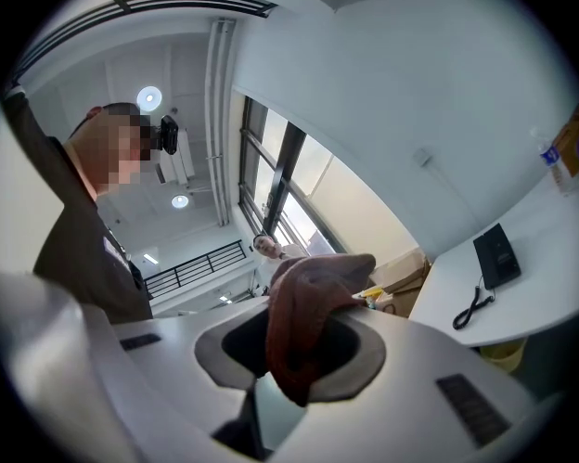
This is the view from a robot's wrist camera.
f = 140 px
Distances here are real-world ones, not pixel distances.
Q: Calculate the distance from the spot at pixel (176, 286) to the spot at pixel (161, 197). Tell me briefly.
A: Estimated: 2.91 m.
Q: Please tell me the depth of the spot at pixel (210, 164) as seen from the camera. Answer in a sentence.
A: The depth is 3.17 m.
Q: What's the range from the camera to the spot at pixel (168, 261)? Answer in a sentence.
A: It's about 3.89 m away.
